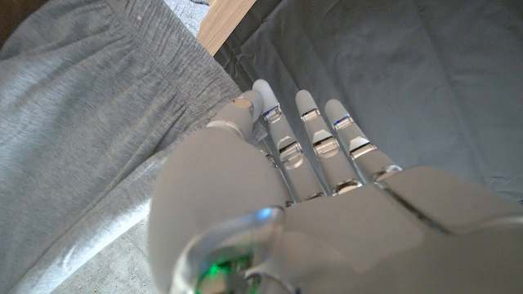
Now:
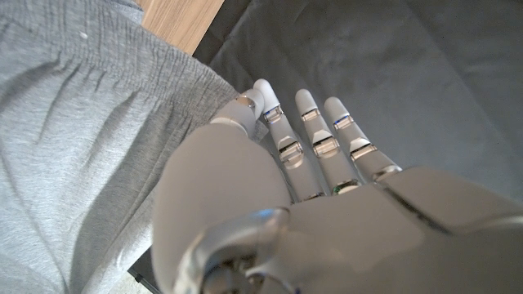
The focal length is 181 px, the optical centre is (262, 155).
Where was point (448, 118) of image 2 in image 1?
[433, 114]
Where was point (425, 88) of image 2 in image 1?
[420, 88]
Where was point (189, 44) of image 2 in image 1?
[232, 23]
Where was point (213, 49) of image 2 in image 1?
[252, 29]
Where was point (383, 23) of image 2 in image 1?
[396, 28]
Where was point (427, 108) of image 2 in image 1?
[419, 104]
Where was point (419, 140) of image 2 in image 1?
[407, 129]
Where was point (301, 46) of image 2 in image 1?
[326, 38]
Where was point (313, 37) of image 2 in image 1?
[337, 32]
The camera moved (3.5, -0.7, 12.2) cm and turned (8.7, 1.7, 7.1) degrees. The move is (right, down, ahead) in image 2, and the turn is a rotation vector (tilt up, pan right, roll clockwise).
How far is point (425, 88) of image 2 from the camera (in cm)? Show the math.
In image 1: (420, 88)
Lens distortion: small, but non-square pixels can throw off triangulation
Depth by eye ≈ 36.3 cm
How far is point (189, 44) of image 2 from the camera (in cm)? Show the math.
In image 1: (232, 23)
Lens distortion: small, but non-square pixels can throw off triangulation
Depth by eye ≈ 41.3 cm
